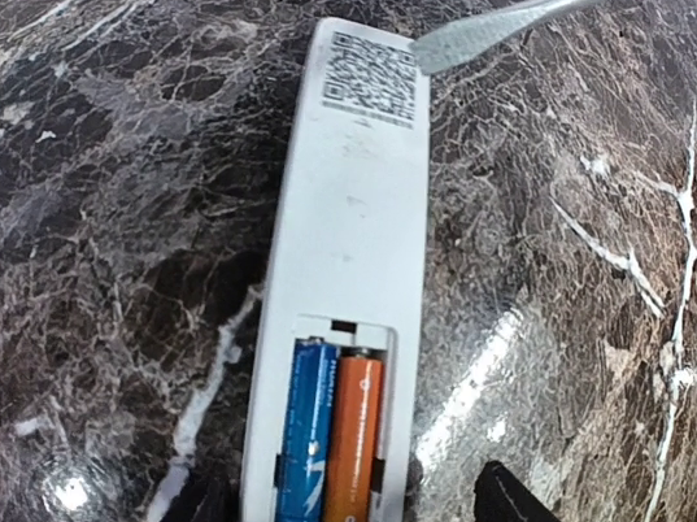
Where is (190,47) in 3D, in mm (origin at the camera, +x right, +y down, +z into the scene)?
(-51, -69, 127)

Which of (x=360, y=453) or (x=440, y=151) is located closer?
(x=360, y=453)

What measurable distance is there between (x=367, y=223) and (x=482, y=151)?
0.07 metres

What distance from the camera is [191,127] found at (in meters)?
0.12

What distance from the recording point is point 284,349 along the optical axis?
0.09 metres

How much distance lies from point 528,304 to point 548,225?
0.03 metres

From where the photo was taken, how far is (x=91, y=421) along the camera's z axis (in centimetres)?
9.3

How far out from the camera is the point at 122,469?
9.2cm

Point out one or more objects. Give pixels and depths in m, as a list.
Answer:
- batteries [331, 439]: 0.088 m

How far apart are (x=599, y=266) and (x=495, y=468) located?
9.6 centimetres

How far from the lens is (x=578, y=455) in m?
0.13

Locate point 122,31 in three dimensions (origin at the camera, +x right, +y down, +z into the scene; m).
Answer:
(-0.075, -0.076, 0.122)

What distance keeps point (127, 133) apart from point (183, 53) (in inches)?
1.31

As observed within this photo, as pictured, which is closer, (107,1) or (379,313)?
(379,313)

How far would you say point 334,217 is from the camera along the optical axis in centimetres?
9.8

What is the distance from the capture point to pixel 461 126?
146 mm

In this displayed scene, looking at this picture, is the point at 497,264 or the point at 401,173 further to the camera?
the point at 497,264

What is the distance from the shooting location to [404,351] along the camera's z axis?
9.4 cm
